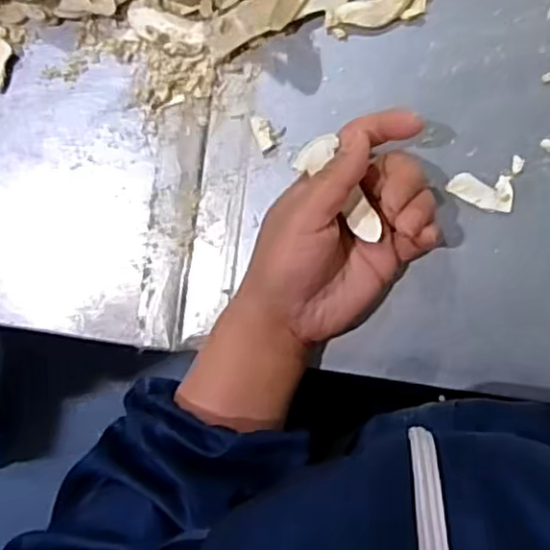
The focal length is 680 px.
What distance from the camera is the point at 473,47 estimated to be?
0.429m

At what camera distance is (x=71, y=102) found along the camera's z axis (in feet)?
1.510

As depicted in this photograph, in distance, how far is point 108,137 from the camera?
1.505 ft

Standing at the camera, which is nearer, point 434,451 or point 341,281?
point 434,451

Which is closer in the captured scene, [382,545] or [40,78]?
[382,545]

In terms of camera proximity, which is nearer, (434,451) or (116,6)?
(434,451)

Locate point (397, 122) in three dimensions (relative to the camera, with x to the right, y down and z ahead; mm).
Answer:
(70, -87, 385)

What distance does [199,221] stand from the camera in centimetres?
45.4

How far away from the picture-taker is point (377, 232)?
404mm

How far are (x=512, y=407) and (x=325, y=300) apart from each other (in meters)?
0.134

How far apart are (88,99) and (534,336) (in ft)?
1.091

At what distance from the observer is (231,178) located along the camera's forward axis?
0.450m

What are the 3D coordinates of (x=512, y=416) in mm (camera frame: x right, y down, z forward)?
(144, 86, 413)

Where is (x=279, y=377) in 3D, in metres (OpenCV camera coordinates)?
(0.003, 0.062, 0.414)

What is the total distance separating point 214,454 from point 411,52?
277mm

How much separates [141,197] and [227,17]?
130mm

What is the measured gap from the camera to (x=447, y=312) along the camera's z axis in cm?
43.8

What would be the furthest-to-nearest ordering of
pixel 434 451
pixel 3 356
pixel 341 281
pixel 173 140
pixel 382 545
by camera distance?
pixel 3 356, pixel 173 140, pixel 341 281, pixel 434 451, pixel 382 545

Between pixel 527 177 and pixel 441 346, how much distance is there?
0.395 ft

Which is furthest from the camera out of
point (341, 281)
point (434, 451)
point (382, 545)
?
point (341, 281)

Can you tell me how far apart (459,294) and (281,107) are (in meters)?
0.167

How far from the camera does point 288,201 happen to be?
1.299 ft

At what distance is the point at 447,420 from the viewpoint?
0.400 metres
